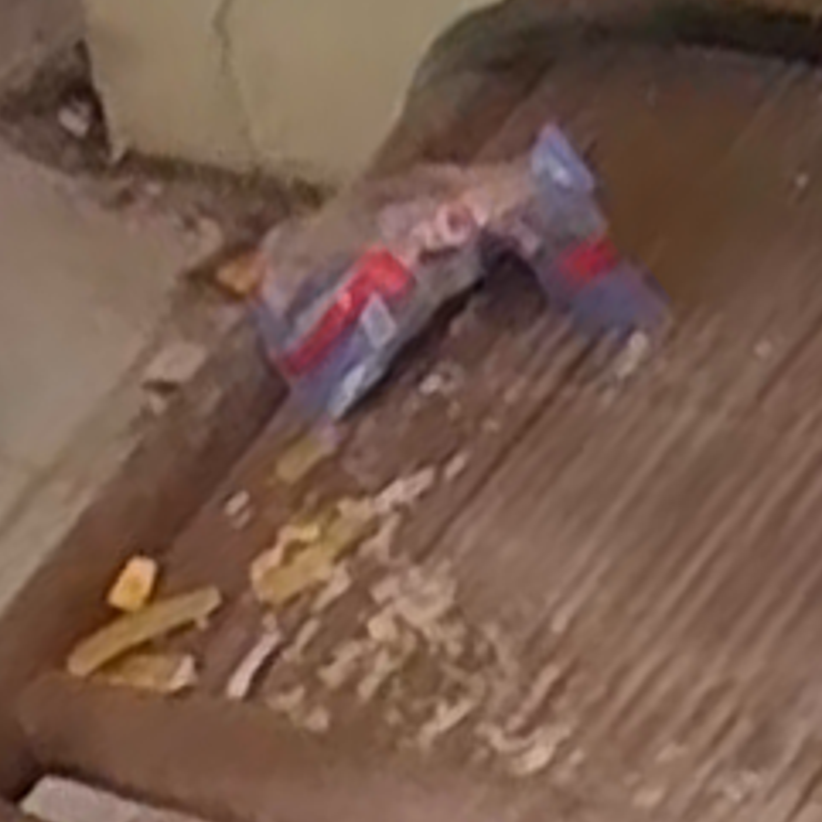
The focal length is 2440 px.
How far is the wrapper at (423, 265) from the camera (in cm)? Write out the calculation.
Opposite edges: (258, 330), (608, 222)
Real size ≈ 13.9 cm
Size in pixels = √((608 − 258)² + (330 − 222)²) = 366 px
Distance = focal length × real size / size in pixels = 2440 × 13.9 / 366 = 92.7 cm
